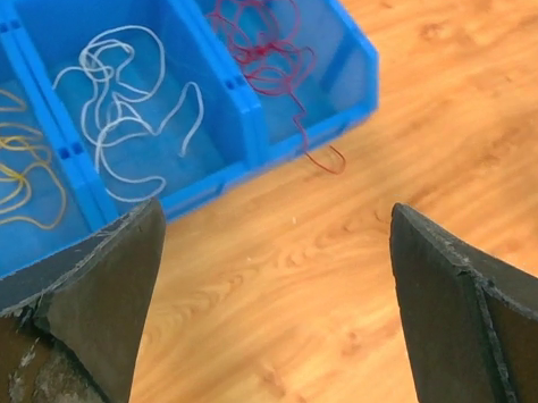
Prompt: What's the depth to the blue three-part bin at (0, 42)?
Response: 425 millimeters

Prompt: Looking at the gripper, is the blue three-part bin off to its left or its right?
Response: Left

